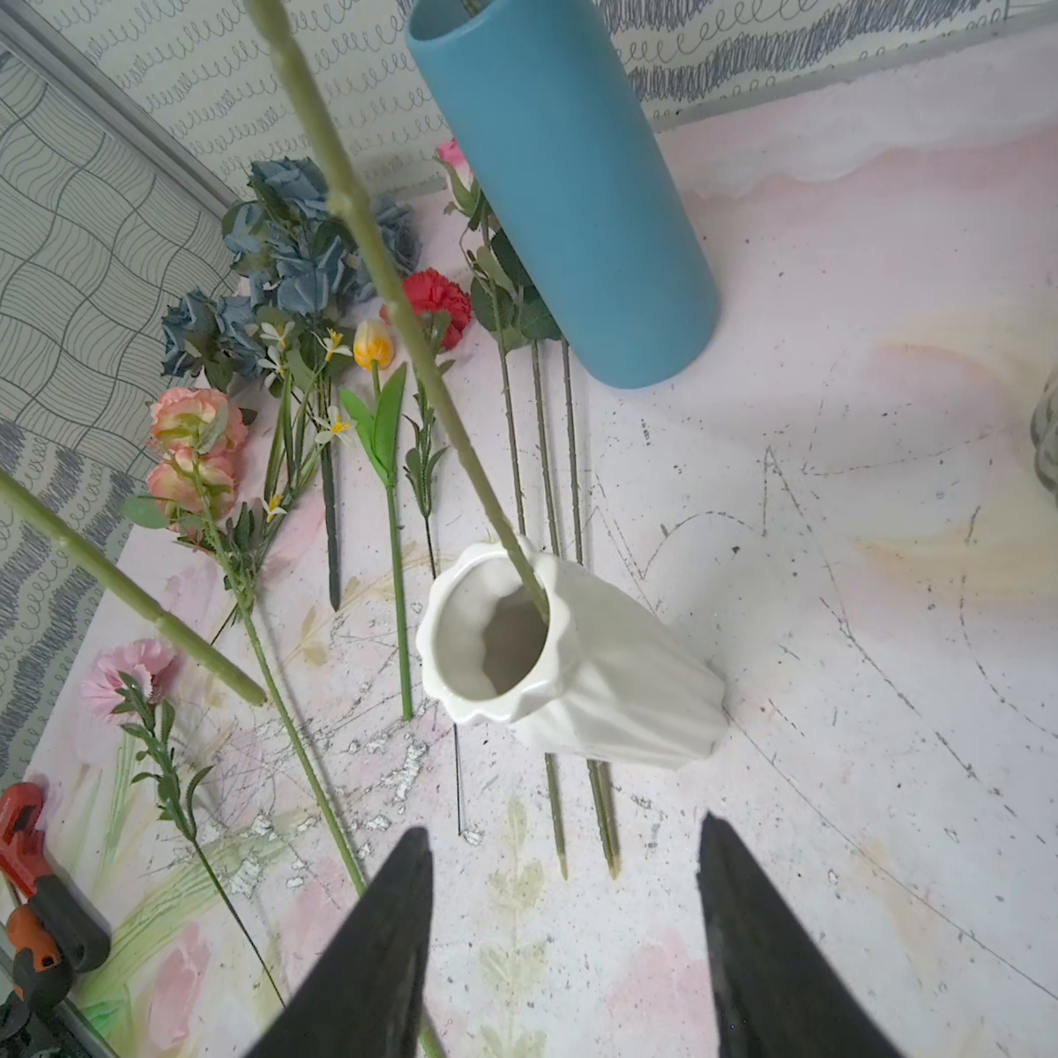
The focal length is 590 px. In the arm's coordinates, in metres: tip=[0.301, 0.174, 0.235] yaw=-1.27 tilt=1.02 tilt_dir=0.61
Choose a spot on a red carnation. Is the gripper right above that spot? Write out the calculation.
Red carnation: pixel (434, 295)
Going straight down, the gripper lands at: (778, 852)
Gap right in the image: about -0.188 m
Gap up in the image: about 0.353 m
Image right, in the arm's axes = (cos(yaw), sin(yaw)) = (cos(-1.27), sin(-1.27)) = (0.296, -0.955)
Image up, in the arm's axes = (-sin(yaw), cos(yaw)) = (0.955, 0.296)
Move = gap right * image right + gap up * image up = -0.188 * (0.296, -0.955) + 0.353 * (0.955, 0.296) = (0.281, 0.284) m
New position = tip + move = (0.301, 0.174) + (0.281, 0.284) = (0.582, 0.458) m
Distance to move = sqrt(0.281^2 + 0.284^2) = 0.400 m
Lined up (within 0.02 m)? 0.400 >= 0.02, so no
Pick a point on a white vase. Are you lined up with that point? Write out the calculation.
White vase: pixel (598, 685)
Going straight down, the gripper lands at: (778, 852)
Gap right in the image: about -0.022 m
Gap up in the image: about 0.041 m
Image right, in the arm's axes = (cos(yaw), sin(yaw)) = (cos(-1.27), sin(-1.27)) = (0.296, -0.955)
Image up, in the arm's axes = (-sin(yaw), cos(yaw)) = (0.955, 0.296)
Move = gap right * image right + gap up * image up = -0.022 * (0.296, -0.955) + 0.041 * (0.955, 0.296) = (0.033, 0.033) m
New position = tip + move = (0.301, 0.174) + (0.033, 0.033) = (0.334, 0.207) m
Distance to move = sqrt(0.033^2 + 0.033^2) = 0.047 m
Lined up (within 0.02 m)? 0.047 >= 0.02, so no
